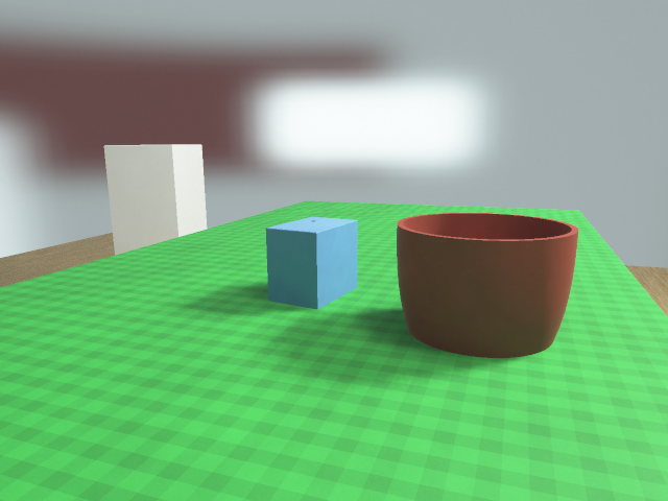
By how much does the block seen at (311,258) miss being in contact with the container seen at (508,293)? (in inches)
2.4
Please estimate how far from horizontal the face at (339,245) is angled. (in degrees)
90
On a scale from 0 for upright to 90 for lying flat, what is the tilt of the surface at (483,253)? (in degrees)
0
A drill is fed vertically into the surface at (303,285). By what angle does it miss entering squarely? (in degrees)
90
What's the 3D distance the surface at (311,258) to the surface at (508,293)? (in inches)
6.0
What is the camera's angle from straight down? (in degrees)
78
